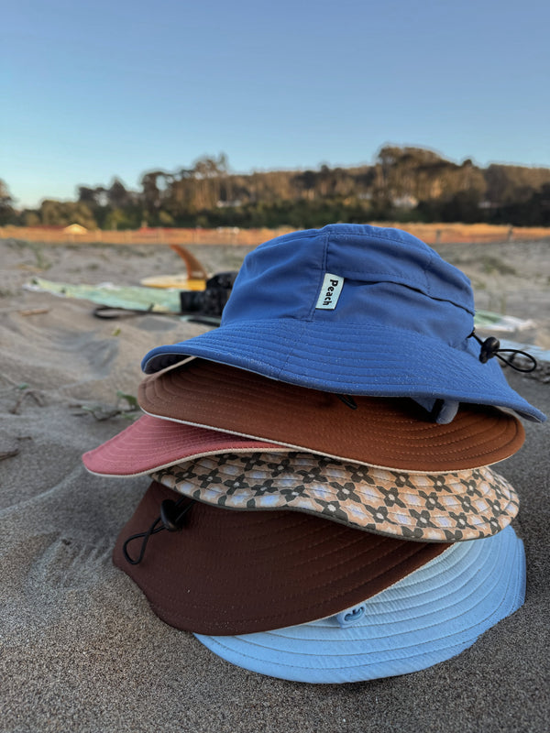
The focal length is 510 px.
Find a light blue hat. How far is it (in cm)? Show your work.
Location: (396, 619)
Edge pixels: (234, 663), (522, 575)
Apparent span = √((522 - 234)² + (663 - 575)²) = 301 px
Actual span ≈ 21.0 cm
Distance = focal length · actual span / apparent span = 510 · 21.0 / 301 = 35.6 cm
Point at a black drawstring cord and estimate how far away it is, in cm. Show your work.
Location: (168, 523)
Edge pixels: (126, 558), (194, 499)
Apparent span = √((194 - 126)² + (558 - 499)²) = 90 px
Actual span ≈ 7.0 cm
Distance = focal length · actual span / apparent span = 510 · 7.0 / 90 = 39.7 cm
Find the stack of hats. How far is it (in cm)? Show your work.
Location: (329, 466)
Edge pixels: (292, 679), (366, 228)
Apparent span = √((366 - 292)² + (679 - 228)²) = 457 px
Actual span ≈ 32.9 cm
Distance = focal length · actual span / apparent span = 510 · 32.9 / 457 = 36.7 cm
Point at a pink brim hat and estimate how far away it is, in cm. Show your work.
Location: (165, 446)
Edge pixels: (82, 455), (284, 446)
Apparent span = √((284 - 82)² + (455 - 446)²) = 202 px
Actual span ≈ 15.9 cm
Distance = focal length · actual span / apparent span = 510 · 15.9 / 202 = 40.1 cm
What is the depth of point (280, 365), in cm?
33.9
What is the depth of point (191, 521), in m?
0.40
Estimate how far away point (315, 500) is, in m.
0.32
